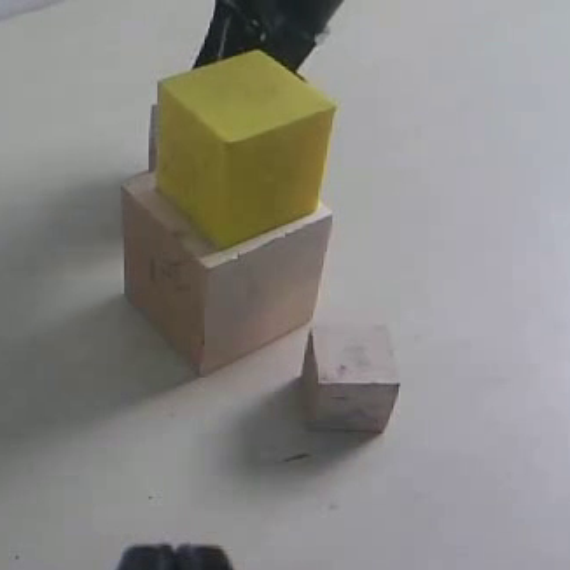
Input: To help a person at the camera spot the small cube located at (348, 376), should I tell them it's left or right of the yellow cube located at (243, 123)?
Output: right
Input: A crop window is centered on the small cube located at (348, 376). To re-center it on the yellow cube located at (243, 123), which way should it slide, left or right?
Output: left
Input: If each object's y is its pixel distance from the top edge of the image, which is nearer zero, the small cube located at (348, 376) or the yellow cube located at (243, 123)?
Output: the yellow cube
